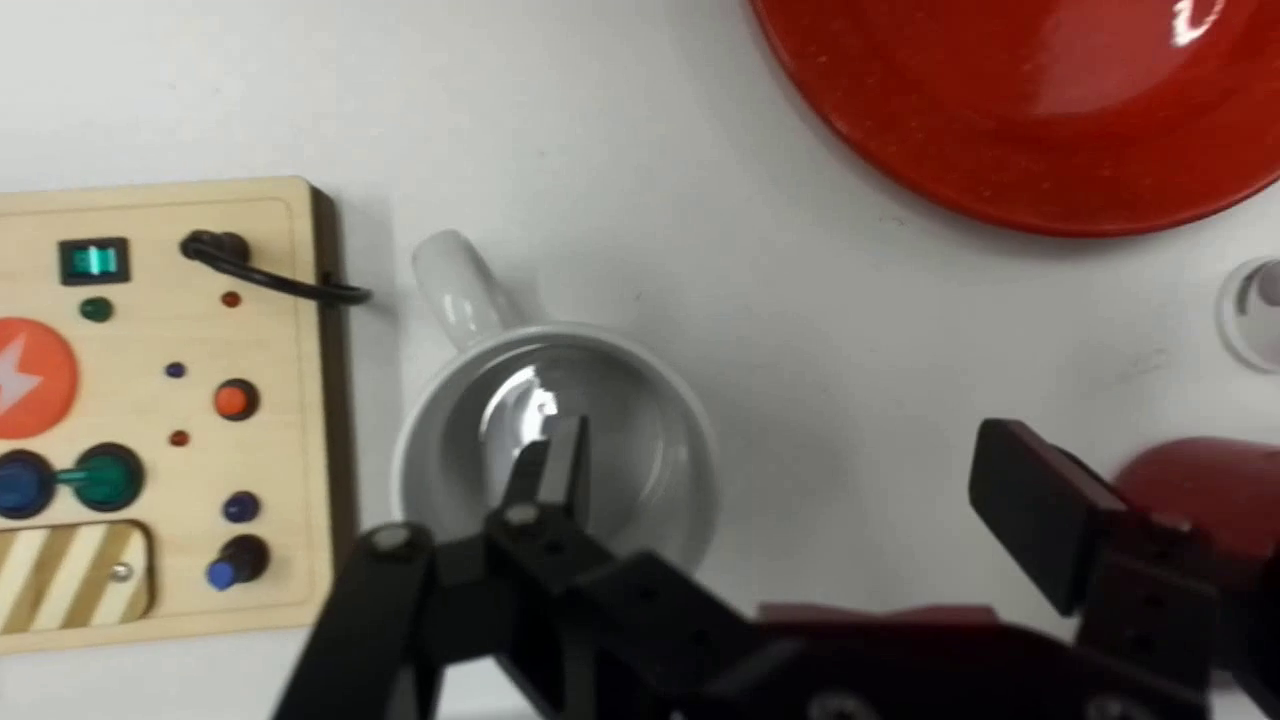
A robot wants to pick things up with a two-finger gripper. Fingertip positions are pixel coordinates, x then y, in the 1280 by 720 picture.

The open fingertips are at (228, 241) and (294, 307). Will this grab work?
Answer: No

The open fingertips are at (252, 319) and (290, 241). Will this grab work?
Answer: Yes

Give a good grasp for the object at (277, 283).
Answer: [[256, 321], [296, 241]]

